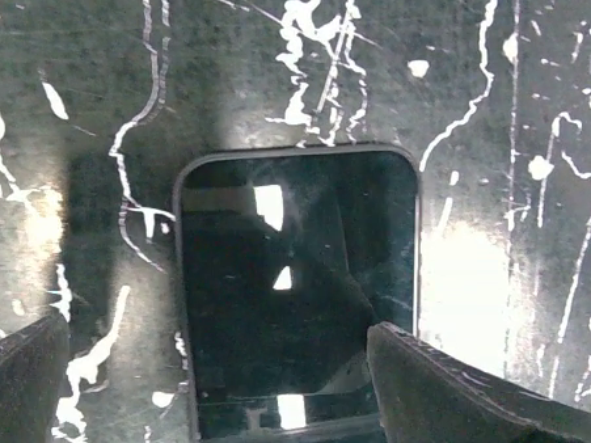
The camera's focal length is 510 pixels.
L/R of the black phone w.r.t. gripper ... Right.
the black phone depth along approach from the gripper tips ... 0.8 inches.
